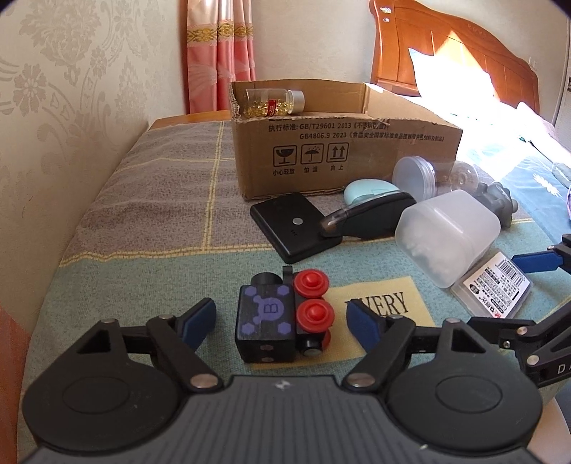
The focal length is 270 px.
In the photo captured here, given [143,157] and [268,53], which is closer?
[143,157]

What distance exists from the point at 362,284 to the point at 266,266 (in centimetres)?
6.8

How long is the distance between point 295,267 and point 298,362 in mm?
70

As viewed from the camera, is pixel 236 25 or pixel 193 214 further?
pixel 236 25

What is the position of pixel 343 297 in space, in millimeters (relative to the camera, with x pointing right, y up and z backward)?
(40, -38, -168)

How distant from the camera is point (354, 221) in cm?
18.7

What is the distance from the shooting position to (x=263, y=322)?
0.398 feet

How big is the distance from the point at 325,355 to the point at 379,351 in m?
0.073

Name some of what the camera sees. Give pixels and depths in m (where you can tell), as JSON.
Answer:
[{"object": "black mouse", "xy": [375, 214], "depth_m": 0.188}, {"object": "clear pill bottle", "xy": [275, 102]}, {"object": "black toy train", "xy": [275, 321], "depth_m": 0.122}, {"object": "black power bank", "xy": [289, 221], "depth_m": 0.208}, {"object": "mint mouse", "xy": [368, 189], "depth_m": 0.223}, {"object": "cardboard box", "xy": [321, 154], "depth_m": 0.221}]

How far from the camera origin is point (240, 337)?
0.115 metres

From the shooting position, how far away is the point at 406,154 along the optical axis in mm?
238

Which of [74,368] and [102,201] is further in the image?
[102,201]

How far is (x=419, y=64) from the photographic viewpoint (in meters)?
1.059

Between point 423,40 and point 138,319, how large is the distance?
1.708 metres

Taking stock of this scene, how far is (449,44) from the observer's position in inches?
40.63

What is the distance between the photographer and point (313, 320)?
12.2 centimetres

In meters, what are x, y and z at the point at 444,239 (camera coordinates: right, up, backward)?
(0.110, 0.000, -0.157)

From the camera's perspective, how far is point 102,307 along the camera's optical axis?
15.0 cm
